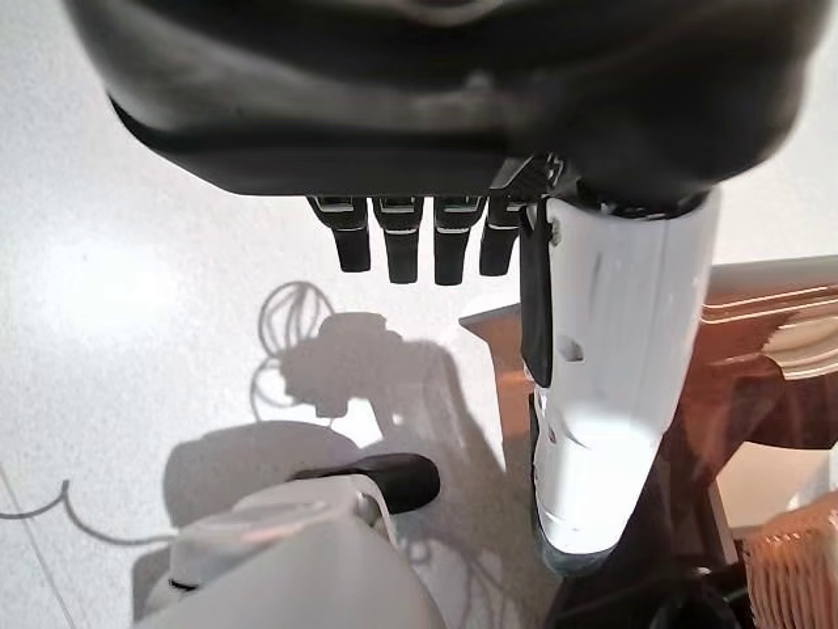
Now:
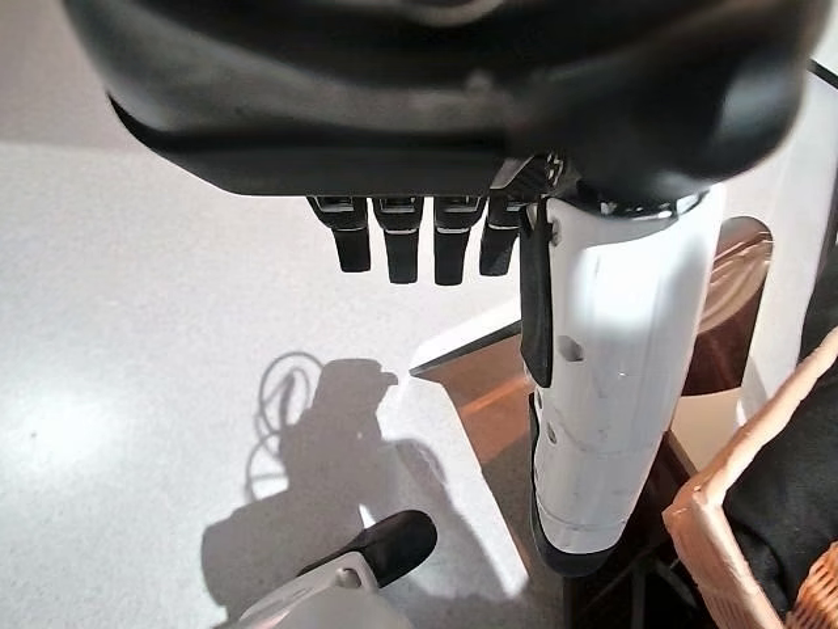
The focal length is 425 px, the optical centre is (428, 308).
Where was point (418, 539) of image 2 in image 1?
[418, 485]
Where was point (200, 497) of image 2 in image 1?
[222, 370]
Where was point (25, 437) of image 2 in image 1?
[76, 257]
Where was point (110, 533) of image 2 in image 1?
[129, 374]
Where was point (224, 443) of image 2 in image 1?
[258, 327]
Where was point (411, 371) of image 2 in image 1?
[461, 320]
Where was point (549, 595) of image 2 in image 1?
[533, 588]
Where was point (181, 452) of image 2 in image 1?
[215, 321]
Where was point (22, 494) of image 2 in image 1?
[59, 310]
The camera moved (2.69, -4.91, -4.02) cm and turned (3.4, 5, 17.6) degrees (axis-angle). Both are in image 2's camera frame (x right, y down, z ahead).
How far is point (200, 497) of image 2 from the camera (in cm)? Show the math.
Same point in image 1: (222, 370)
Lens distortion: small
Corrected for the turn = (222, 370) rotated by (-3.4, -5, -17.6) degrees = (206, 468)
Disparity in y = 468 - 497 = -29 px
Pixels from centre = 468 - 308 = 160 px
Depth = (focal length * move down - pixels from centre * move ahead) / disparity = (425 * (-4.91) - 160 * (-4.02)) / (-29) = (-2086.75 - (-643.2)) / (-29) = -1443.55 / (-29) = 49.8 cm
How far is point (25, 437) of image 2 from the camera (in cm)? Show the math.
Same point in image 1: (76, 257)
Lens distortion: small
Corrected for the turn = (76, 257) rotated by (-3.4, -5, -17.6) degrees = (13, 403)
Disparity in y = 403 - 437 = -34 px
Pixels from centre = 403 - 308 = 95 px
Depth = (focal length * move down - pixels from centre * move ahead) / disparity = (425 * (-4.91) - 95 * (-4.02)) / (-34) = (-2086.75 - (-381.9)) / (-34) = -1704.85 / (-34) = 50.1 cm
